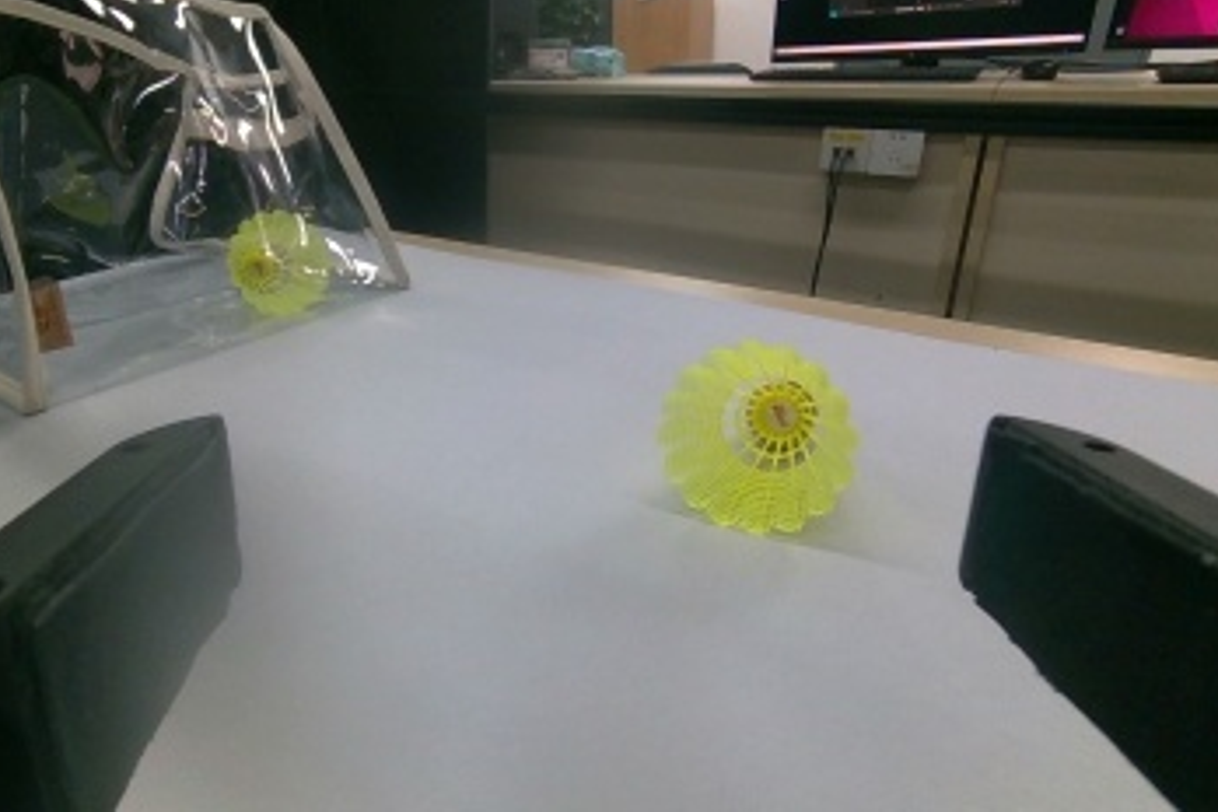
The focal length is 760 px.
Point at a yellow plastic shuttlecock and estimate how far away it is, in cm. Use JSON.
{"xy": [757, 435], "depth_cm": 26.8}
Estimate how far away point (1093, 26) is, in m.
1.36
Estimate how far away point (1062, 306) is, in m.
1.33
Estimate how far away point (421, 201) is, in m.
1.40
